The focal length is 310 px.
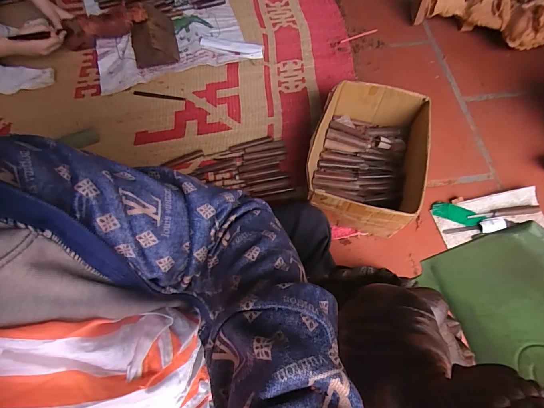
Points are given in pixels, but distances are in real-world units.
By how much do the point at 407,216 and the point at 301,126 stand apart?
39.3cm

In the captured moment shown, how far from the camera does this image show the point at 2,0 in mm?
973

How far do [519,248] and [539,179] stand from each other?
71.6cm

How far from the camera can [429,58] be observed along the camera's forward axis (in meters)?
0.951

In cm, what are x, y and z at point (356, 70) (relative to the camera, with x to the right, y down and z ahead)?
(26.1, -41.2, 97.0)

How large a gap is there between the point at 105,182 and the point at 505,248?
35.1 cm

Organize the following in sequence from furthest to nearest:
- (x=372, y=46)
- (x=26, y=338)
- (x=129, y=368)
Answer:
(x=372, y=46) → (x=129, y=368) → (x=26, y=338)

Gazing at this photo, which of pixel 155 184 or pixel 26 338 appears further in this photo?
pixel 155 184

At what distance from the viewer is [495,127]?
88.7 cm

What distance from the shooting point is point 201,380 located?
1.074 ft

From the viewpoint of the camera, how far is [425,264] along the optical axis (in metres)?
0.399

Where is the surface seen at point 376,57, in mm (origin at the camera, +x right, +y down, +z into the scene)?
(328, -460, 982)

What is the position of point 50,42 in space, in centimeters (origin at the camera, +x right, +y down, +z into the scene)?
(-56.7, -41.5, 80.3)

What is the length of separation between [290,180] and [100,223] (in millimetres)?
636

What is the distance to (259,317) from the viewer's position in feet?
0.540

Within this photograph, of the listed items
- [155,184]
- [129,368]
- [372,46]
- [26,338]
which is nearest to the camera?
[26,338]

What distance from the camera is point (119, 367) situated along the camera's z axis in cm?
19.9

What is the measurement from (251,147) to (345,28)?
21.28 inches

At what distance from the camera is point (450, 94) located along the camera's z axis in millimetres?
932

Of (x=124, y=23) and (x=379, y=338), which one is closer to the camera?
(x=379, y=338)

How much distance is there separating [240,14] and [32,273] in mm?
1066

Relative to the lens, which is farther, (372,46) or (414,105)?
(372,46)

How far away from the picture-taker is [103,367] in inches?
7.50
